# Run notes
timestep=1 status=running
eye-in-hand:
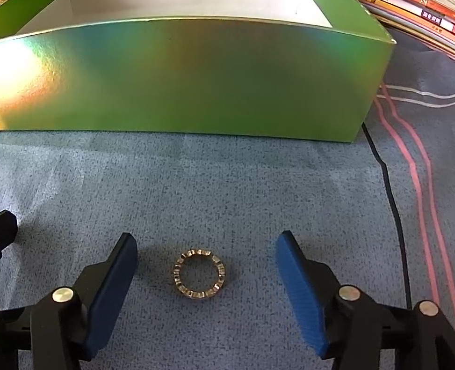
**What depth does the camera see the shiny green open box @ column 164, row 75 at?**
about 0.130m

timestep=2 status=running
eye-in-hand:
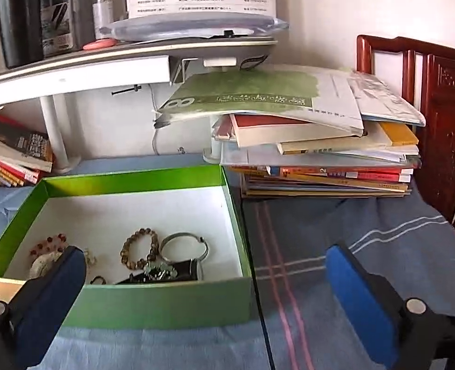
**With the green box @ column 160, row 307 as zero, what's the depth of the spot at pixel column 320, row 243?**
about 0.117m

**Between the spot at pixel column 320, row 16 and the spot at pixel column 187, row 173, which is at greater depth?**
the spot at pixel column 320, row 16

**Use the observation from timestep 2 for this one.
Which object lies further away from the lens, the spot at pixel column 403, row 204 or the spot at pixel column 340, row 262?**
the spot at pixel column 403, row 204

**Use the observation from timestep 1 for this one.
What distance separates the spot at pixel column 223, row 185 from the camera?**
about 0.148m

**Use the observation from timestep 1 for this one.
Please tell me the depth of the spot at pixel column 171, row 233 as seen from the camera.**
about 0.131m

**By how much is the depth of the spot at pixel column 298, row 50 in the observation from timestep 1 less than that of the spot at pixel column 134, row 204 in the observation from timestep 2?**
0.290m

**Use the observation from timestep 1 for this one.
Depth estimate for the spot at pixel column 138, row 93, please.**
about 0.139m

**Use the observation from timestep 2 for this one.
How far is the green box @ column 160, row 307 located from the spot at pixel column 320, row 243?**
about 0.214m

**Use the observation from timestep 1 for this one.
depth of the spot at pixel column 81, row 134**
about 0.163m

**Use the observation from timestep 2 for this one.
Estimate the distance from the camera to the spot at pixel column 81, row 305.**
about 0.224m

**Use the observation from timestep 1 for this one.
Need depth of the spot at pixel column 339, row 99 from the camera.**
about 0.140m

